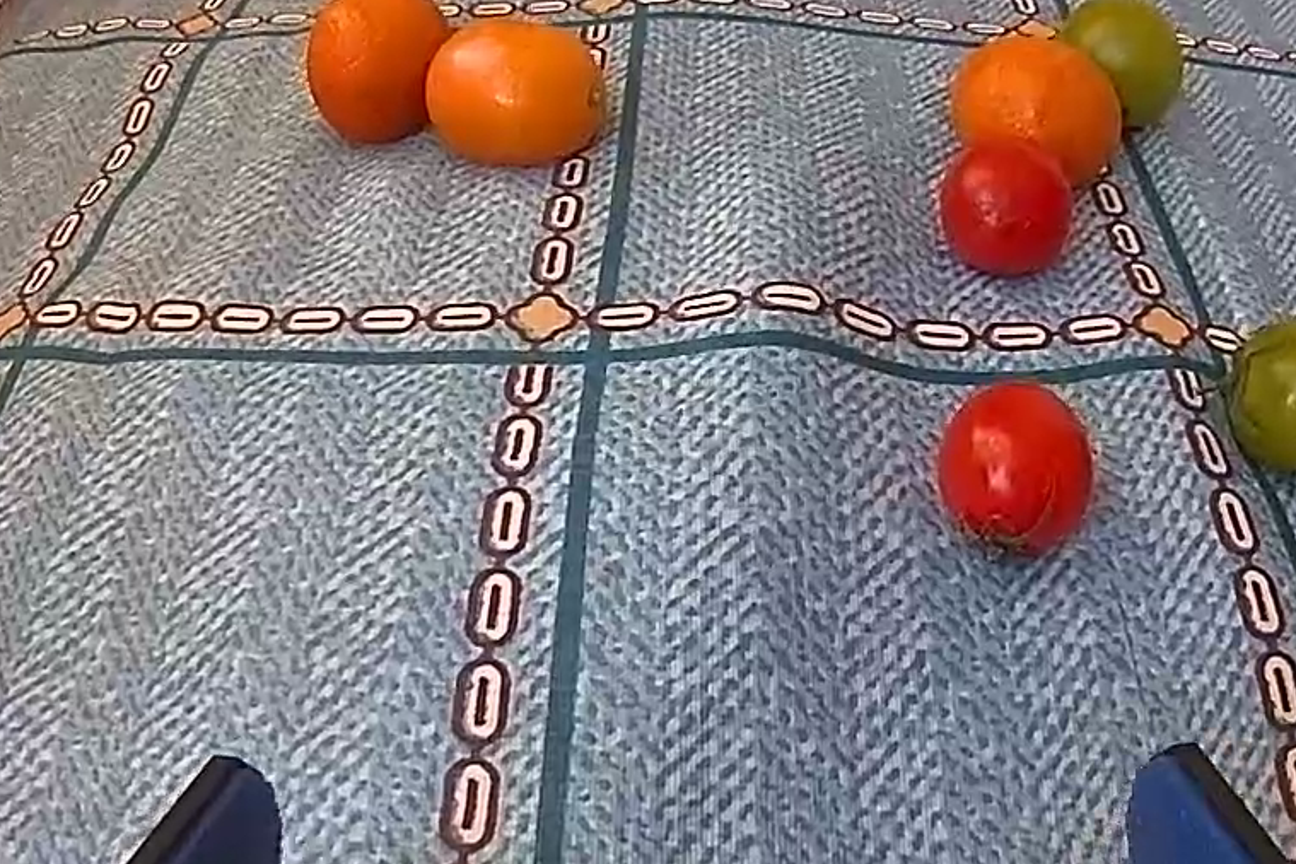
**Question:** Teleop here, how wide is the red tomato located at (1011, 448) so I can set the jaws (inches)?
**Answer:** Approximately 1.0 in

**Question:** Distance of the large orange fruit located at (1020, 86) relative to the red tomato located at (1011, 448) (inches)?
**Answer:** Approximately 4.0 in

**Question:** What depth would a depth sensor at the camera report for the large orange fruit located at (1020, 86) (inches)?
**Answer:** Approximately 8.5 in

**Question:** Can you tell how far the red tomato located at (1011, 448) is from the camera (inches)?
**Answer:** Approximately 6.3 in

